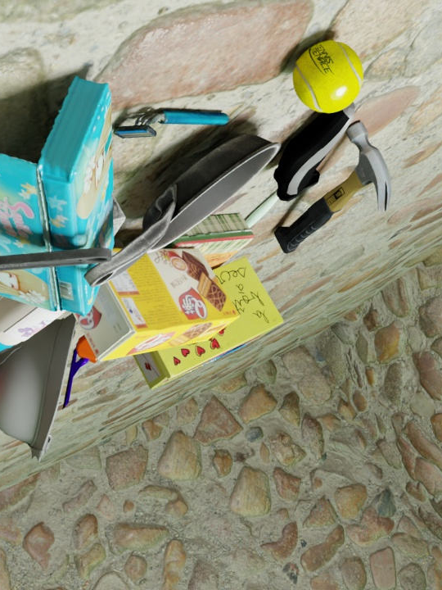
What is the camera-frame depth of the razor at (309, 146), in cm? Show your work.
Edges: (335, 112), (282, 200)
True size parallel to the image plane ≈ 12.6 cm
Apparent size = √((335 − 282)² + (200 − 112)²) = 103 px
Focal length ≈ 750 px
Distance = focal length × true size ÷ apparent size = 750 × 12.6 ÷ 103 = 91.7 cm
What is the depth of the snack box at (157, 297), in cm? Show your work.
Edges: (80, 327), (220, 283)
True size parallel to the image plane ≈ 17.2 cm
Apparent size = √((220 − 80)² + (327 − 283)²) = 147 px
Distance = focal length × true size ÷ apparent size = 750 × 17.2 ÷ 147 = 87.8 cm
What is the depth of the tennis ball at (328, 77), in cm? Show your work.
Edges: (328, 40), (328, 113)
True size parallel to the image plane ≈ 7.0 cm
Apparent size = 113 − 40 = 73 px
Distance = focal length × true size ÷ apparent size = 750 × 7.0 ÷ 73 = 71.9 cm
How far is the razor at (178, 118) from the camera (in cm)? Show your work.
Edges: (115, 128), (228, 121)
True size parallel to the image plane ≈ 10.6 cm
Apparent size = √((228 − 115)² + (128 − 121)²) = 113 px
Distance = focal length × true size ÷ apparent size = 750 × 10.6 ÷ 113 = 70.4 cm
